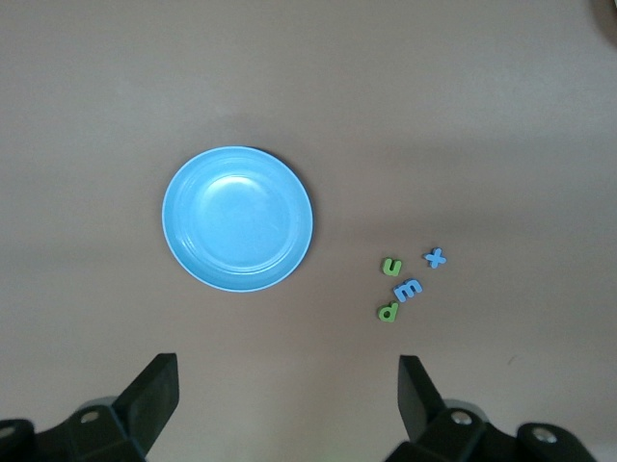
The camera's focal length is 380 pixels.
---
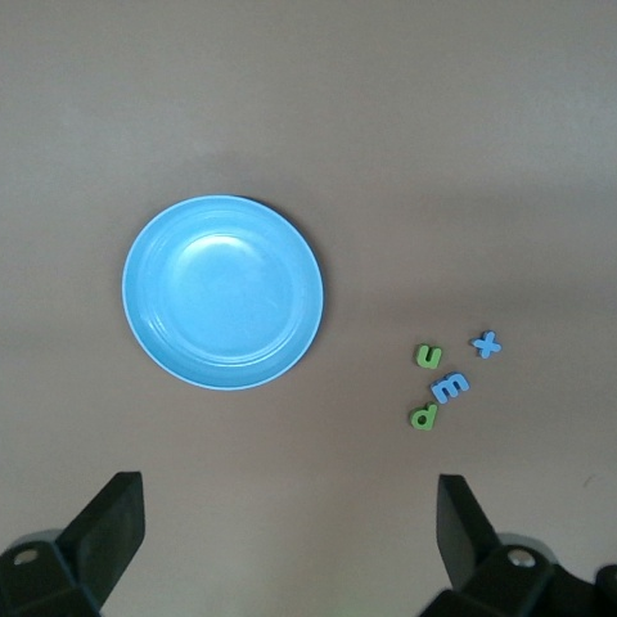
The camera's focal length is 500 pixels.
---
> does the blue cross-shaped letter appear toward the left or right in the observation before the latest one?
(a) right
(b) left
a
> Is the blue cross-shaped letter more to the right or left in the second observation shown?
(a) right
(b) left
a
